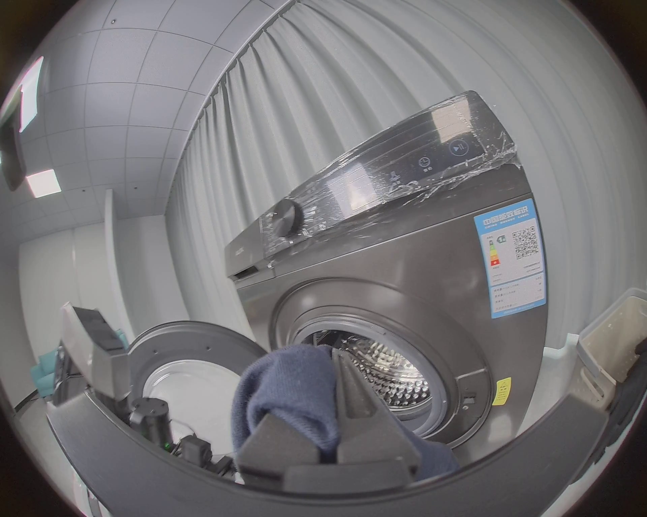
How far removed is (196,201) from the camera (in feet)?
5.648

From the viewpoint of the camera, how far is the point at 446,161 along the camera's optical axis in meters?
0.132

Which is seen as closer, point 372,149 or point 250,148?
point 372,149

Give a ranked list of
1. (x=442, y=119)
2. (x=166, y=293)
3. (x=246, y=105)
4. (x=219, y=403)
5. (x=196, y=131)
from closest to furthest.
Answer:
(x=442, y=119) → (x=219, y=403) → (x=246, y=105) → (x=196, y=131) → (x=166, y=293)

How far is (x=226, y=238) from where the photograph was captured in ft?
4.459

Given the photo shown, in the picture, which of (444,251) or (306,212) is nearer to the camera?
(444,251)

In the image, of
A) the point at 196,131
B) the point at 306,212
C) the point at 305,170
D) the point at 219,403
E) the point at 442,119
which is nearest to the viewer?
the point at 442,119

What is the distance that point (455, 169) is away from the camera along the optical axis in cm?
12.9

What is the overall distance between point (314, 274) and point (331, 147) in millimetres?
755

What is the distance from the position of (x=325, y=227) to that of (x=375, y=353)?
520 mm

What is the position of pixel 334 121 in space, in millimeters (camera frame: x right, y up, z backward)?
(51, 664, -713)

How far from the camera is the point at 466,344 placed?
15.9 centimetres

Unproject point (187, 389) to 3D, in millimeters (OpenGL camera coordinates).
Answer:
(-308, -296, -270)

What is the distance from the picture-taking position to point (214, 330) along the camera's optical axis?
334mm

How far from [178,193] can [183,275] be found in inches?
55.82

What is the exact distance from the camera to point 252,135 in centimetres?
100.9

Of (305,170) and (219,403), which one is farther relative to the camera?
(305,170)

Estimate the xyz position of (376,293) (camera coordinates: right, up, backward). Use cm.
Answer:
(6.8, -4.5, -21.9)

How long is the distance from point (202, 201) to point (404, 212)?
209.5 cm

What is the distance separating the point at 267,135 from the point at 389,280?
1194 mm

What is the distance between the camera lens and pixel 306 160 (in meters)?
0.838

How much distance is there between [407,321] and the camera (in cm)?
20.4

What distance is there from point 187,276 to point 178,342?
2.891 m
